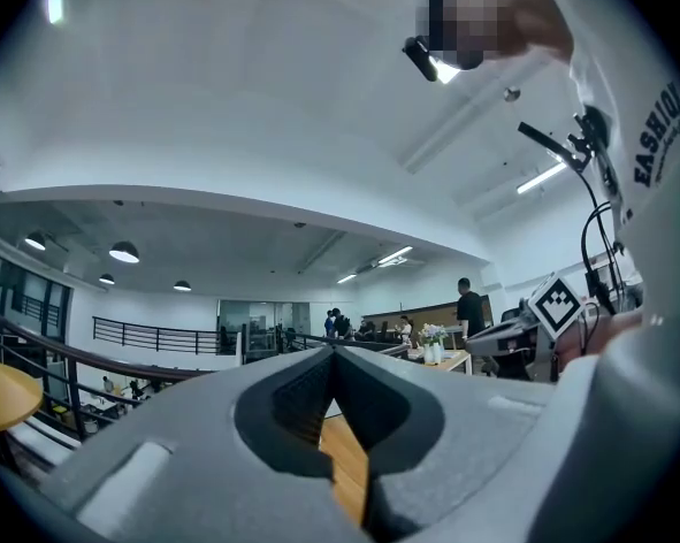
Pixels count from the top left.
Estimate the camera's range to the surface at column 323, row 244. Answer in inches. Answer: 196.6 inches.
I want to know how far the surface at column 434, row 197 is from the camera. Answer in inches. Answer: 109.4 inches.
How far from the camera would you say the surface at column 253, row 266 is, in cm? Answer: 575.2 centimeters.
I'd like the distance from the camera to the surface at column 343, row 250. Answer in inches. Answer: 215.6 inches.
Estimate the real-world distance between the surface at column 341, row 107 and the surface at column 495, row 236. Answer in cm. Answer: 444.4 centimeters.
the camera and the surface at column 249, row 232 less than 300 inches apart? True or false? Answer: True.
